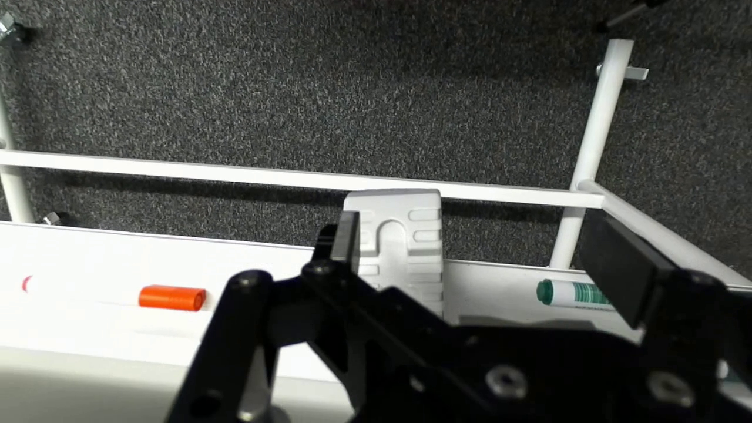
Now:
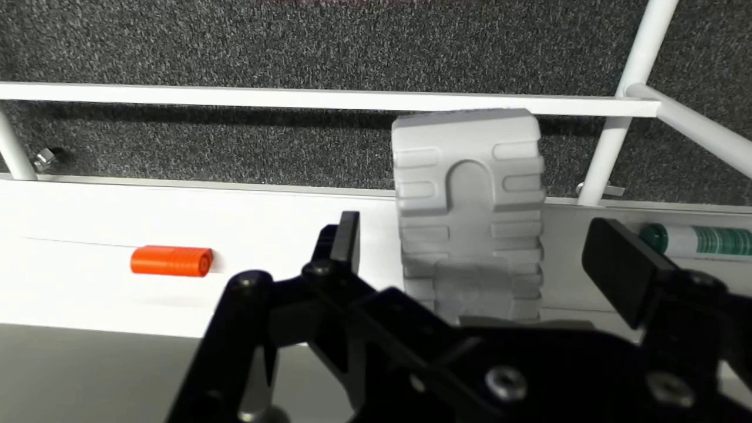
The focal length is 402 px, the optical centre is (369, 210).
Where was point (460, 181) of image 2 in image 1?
[386, 234]
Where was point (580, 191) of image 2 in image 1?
hidden
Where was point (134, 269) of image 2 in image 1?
[140, 302]
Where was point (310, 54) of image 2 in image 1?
[306, 142]
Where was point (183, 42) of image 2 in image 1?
[194, 126]
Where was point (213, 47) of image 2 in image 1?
[221, 131]
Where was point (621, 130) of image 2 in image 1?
[577, 219]
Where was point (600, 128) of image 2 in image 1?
[560, 216]
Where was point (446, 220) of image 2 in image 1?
[377, 260]
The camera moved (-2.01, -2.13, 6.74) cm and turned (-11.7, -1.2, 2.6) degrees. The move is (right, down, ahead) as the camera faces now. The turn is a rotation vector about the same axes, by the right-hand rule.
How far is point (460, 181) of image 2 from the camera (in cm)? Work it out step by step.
Match in image 1: (386, 234)
Lens distortion: small
With the camera's turn undone = (386, 234) rotated by (11.7, 1.2, -2.6) degrees = (394, 150)
Shift in x = 394 − 460 = -66 px
Pixels from centre = 394 − 369 = 25 px
Depth = (focal length × move right − pixels from centre × move ahead) ÷ shift = (402 × (-2.01) − 25 × 6.74) ÷ (-66) = (-808.02 − 168.5) ÷ (-66) = -976.52 ÷ (-66) = 14.8 cm
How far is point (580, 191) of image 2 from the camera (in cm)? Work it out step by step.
Match in image 1: hidden, so can't triangulate
Depth by eye ≈ 85.6 cm
